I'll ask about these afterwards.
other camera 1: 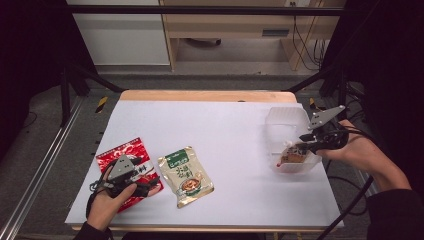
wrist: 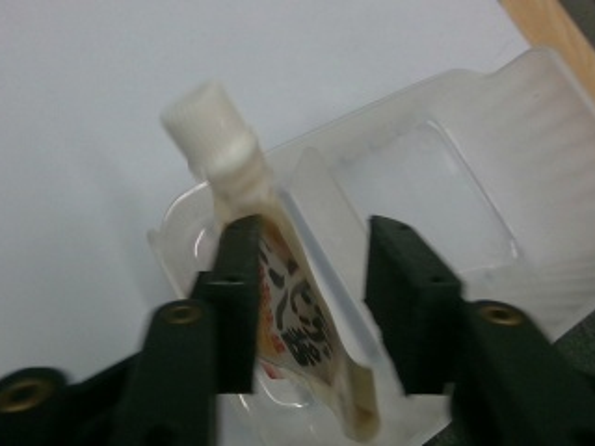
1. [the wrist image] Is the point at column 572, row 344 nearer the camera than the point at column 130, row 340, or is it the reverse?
point at column 130, row 340
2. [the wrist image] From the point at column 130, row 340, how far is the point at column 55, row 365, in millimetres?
41
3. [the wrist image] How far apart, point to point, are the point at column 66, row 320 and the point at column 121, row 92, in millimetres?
147
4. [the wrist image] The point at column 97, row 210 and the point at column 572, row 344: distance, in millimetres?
1143
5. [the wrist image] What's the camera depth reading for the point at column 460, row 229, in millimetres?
286
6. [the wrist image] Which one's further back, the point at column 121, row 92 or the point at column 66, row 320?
point at column 121, row 92
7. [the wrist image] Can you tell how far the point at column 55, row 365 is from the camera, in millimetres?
213
